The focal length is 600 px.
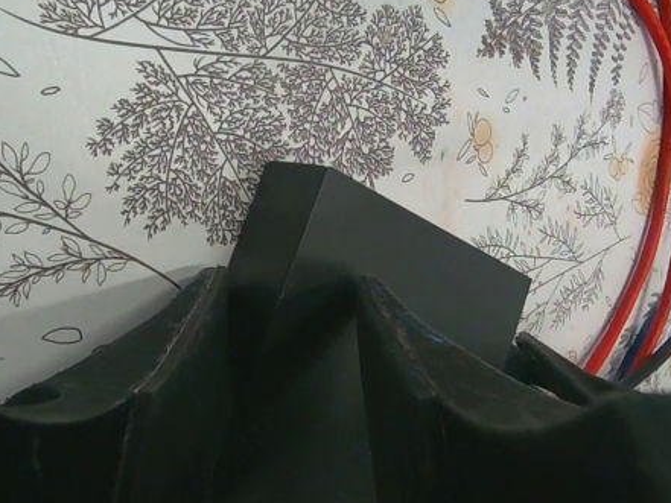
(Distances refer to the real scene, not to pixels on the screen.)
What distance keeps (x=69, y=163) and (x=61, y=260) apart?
21 mm

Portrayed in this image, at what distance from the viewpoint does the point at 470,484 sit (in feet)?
0.186

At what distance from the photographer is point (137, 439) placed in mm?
65

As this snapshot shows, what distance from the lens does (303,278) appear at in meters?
0.143

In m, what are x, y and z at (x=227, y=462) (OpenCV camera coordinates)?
(-0.025, 0.049, 0.139)

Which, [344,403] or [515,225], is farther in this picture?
[515,225]

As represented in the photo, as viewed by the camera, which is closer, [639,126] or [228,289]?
[228,289]

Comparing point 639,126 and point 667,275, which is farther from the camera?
point 667,275

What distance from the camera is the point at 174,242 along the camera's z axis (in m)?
0.144

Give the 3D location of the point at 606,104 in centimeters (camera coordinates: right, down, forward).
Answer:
(12.2, -6.7, 27.2)

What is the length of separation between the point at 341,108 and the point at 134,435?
0.412 feet

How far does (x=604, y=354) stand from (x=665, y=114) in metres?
0.127

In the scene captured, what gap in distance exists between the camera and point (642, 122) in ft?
0.981

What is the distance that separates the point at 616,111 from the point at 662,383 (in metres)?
0.184

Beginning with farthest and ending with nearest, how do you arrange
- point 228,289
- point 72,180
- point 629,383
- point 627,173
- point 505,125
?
point 629,383, point 627,173, point 505,125, point 228,289, point 72,180

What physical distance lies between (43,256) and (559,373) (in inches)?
7.02

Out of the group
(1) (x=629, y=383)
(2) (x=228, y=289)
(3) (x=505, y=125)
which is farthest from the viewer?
(1) (x=629, y=383)

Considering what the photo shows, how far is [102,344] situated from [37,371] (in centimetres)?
1.5

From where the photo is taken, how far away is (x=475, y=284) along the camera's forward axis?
0.192m

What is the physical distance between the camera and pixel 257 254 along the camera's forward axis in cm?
14.9

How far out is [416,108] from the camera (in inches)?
7.54

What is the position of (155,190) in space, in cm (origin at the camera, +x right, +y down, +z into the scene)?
(-4.2, -1.4, 13.8)

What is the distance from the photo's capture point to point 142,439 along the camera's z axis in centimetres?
6.6
